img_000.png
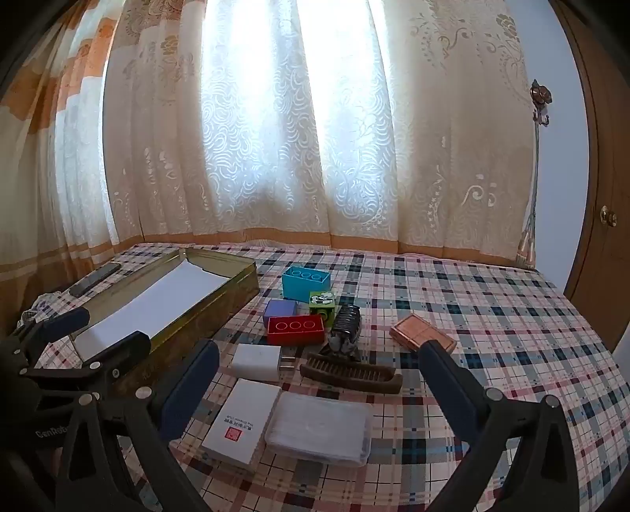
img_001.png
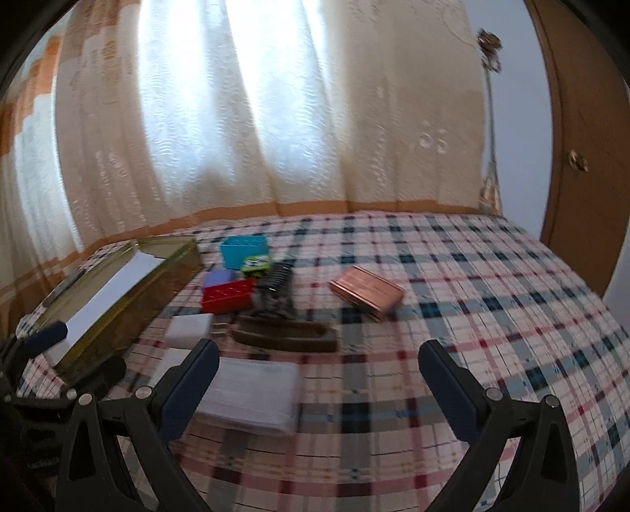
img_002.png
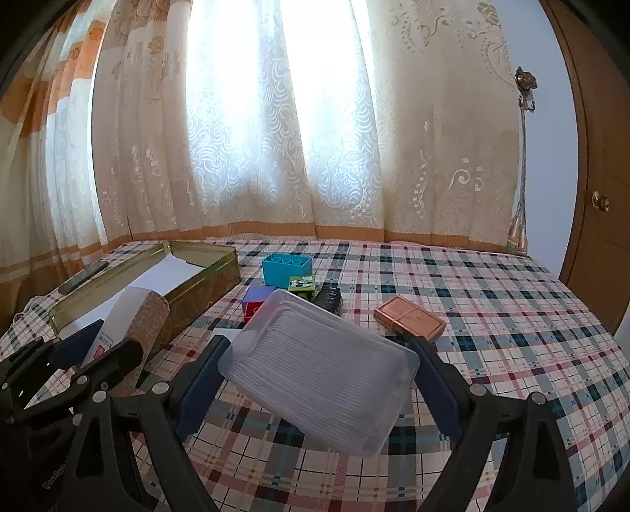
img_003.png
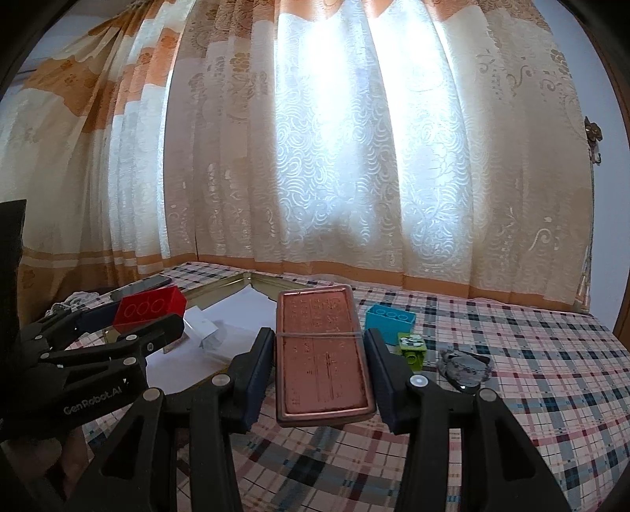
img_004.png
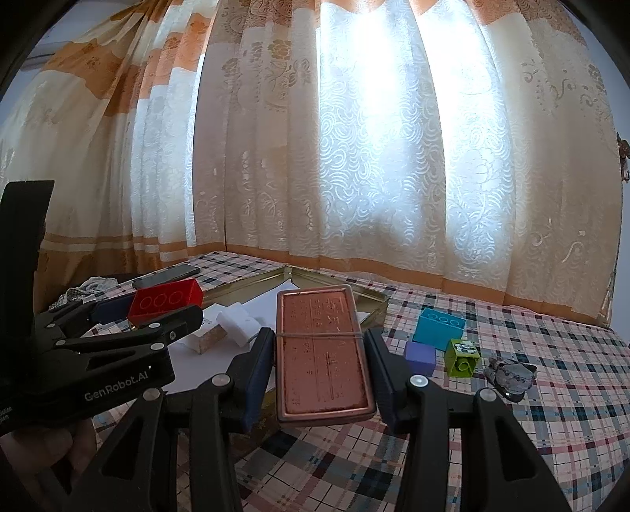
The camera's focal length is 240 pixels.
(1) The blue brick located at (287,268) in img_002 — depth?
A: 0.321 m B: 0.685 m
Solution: A
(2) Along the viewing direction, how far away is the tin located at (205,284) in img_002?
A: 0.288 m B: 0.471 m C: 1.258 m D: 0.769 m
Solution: A
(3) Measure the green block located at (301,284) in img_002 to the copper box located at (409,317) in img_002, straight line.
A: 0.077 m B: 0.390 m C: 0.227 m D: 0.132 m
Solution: D
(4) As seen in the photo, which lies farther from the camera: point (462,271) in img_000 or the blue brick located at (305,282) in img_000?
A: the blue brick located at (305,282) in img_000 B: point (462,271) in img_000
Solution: B
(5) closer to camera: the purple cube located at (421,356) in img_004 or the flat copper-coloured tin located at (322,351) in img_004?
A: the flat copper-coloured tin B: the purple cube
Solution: A
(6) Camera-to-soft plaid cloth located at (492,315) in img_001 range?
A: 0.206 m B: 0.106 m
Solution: A
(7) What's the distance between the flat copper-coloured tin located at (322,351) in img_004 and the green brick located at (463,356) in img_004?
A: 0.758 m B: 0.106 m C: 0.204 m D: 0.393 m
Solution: C
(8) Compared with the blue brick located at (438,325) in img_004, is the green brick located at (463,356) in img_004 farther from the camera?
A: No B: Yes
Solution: A
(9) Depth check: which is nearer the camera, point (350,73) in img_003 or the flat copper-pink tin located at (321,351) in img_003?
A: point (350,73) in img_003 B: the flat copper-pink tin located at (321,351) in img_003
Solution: B
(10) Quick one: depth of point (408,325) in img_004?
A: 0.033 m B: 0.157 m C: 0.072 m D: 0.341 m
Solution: D
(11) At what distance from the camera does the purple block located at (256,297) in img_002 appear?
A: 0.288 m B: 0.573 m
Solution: A
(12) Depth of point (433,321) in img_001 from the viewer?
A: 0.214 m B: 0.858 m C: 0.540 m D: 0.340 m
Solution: A
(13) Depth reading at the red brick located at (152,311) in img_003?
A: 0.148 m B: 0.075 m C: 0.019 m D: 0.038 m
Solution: A
